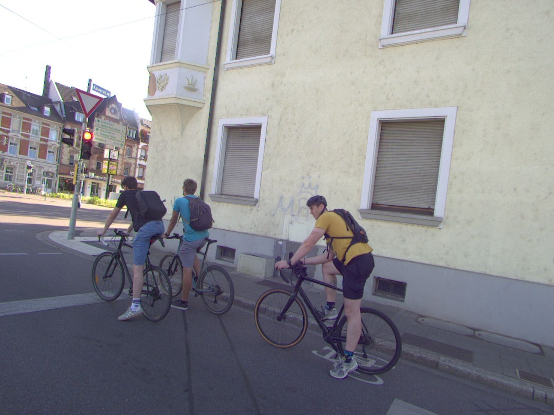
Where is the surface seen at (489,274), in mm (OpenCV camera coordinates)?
(3519, 1071, 5626)

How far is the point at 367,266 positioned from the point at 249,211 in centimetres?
504

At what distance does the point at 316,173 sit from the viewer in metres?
7.42

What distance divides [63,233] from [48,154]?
52.0 metres

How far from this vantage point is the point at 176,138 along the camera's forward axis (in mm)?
9799

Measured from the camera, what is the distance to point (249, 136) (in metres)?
8.65

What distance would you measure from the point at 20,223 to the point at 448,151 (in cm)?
1390

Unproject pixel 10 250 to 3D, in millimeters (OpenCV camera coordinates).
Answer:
(-5954, 923, 7648)

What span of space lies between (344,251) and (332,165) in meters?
3.86

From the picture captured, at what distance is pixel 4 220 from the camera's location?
12.7m

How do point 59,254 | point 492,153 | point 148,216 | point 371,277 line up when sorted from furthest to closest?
1. point 59,254
2. point 492,153
3. point 148,216
4. point 371,277

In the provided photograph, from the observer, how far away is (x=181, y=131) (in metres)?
9.68

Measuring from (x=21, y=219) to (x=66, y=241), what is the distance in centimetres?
578

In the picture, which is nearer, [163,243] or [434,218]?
[163,243]

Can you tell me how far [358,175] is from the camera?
22.7 feet

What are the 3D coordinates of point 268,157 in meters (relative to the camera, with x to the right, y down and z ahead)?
(-0.19, -1.14, 8.09)

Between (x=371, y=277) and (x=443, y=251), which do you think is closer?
(x=371, y=277)

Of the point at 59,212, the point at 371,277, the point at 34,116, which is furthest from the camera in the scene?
the point at 34,116

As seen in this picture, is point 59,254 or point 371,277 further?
point 59,254

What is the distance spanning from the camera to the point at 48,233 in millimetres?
10953

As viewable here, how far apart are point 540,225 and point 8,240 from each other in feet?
38.2

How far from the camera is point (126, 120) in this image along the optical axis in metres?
66.7

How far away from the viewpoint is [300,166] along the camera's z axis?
763cm
